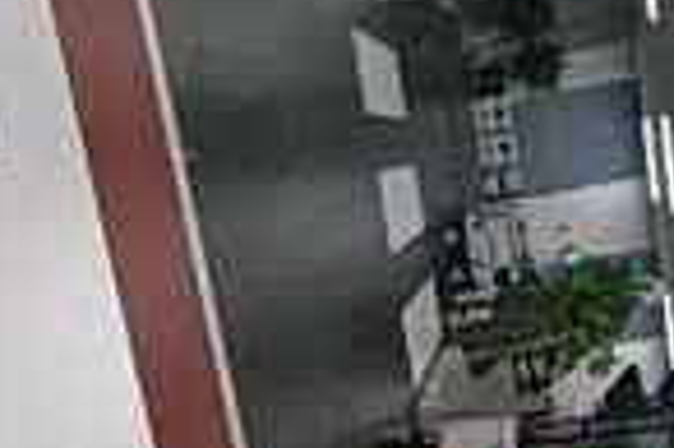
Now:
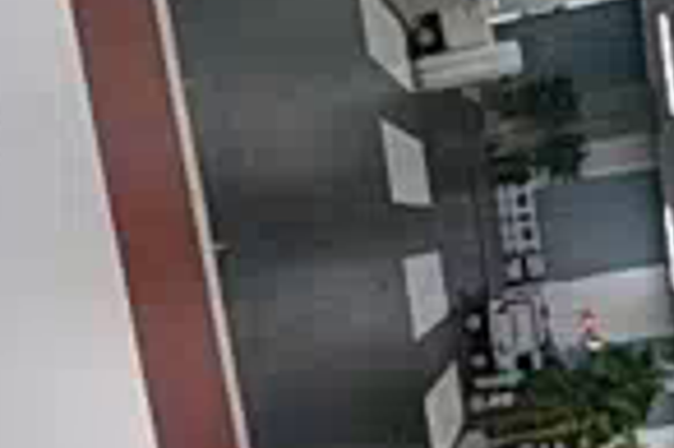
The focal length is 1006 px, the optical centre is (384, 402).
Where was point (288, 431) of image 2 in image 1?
[265, 343]
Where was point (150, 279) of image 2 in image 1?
[120, 188]
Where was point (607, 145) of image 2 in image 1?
[585, 55]
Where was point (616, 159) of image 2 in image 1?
[595, 69]
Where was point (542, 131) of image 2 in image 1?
[519, 41]
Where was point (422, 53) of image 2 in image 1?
out of view
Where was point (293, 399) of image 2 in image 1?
[271, 313]
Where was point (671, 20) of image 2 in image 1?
out of view
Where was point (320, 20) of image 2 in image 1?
out of view
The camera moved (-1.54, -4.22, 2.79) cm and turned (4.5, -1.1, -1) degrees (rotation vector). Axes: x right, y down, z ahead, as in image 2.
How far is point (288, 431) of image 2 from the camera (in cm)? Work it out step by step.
In image 1: (265, 343)
Lens distortion: small
Without the rotation = (265, 343) rotated by (-4.5, 1.1, 1) degrees = (285, 420)
Disparity in y = 420 − 431 = -11 px
Pixels from centre = 420 − 402 = 18 px
Depth = (focal length × move down − pixels from centre × move ahead) ÷ disparity = (1006 × (-4.22) − 18 × 2.79) ÷ (-11) = (-4245.32 − 50.22) ÷ (-11) = -4295.54 ÷ (-11) = 390.5 cm
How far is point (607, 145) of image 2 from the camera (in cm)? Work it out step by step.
In image 1: (585, 55)
Lens distortion: small
Without the rotation = (585, 55) rotated by (-4.5, 1.1, 1) degrees = (605, 144)
Disparity in x = 605 − 607 = -2 px, too small to triangulate
Depth by eye ≈ 1138.9 cm
